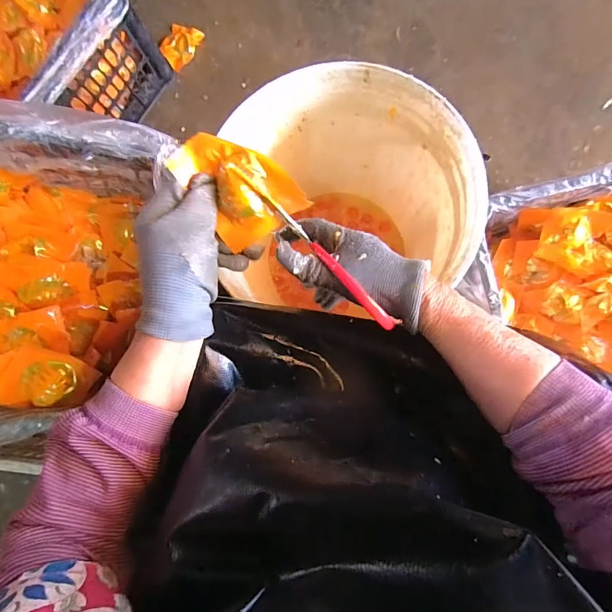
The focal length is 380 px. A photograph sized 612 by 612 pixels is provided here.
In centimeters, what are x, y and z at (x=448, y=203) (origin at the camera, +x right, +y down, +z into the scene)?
(18.0, -13.1, 49.5)

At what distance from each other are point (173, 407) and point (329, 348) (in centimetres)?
15.0

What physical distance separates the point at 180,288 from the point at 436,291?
198 millimetres

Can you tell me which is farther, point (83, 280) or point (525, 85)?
point (525, 85)

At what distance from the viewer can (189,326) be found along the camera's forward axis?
29.4 cm

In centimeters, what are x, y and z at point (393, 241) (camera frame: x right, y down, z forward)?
(16.8, -12.6, 75.5)

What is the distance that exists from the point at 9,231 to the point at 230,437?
0.42 meters

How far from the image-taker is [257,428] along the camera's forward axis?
0.26 metres

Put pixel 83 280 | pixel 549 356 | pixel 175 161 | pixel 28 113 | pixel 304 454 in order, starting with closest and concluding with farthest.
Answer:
pixel 304 454 → pixel 549 356 → pixel 175 161 → pixel 28 113 → pixel 83 280

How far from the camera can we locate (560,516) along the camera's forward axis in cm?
28.4

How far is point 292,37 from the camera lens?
0.83 m

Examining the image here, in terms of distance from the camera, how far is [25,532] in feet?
0.79

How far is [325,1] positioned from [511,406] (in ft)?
3.01

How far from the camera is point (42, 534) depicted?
9.53 inches

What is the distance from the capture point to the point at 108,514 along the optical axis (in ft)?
0.84

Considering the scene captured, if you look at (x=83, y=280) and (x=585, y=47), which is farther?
(x=585, y=47)

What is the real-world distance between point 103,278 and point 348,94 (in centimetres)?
39.0

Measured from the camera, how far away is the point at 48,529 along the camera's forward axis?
0.24 metres

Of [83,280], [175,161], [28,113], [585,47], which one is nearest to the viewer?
[175,161]

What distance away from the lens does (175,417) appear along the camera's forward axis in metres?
0.32

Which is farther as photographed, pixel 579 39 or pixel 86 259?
pixel 579 39

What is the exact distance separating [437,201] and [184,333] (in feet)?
1.30

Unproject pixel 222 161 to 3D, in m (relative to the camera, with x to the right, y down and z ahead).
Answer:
(-0.071, -0.122, 0.319)
